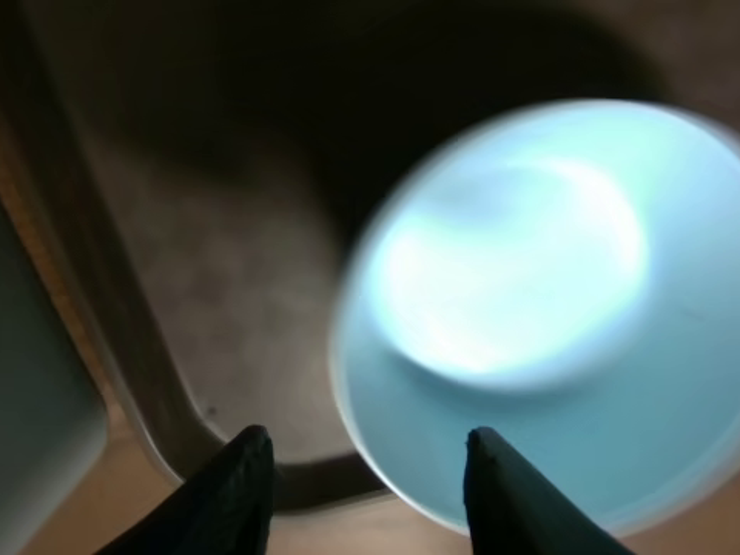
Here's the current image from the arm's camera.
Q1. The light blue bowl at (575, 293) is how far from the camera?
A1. about 16.5 centimeters

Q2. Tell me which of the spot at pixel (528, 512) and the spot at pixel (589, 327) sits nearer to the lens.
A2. the spot at pixel (528, 512)

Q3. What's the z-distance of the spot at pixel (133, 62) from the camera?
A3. about 14.3 centimeters

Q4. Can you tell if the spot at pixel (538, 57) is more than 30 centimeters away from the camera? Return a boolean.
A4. false

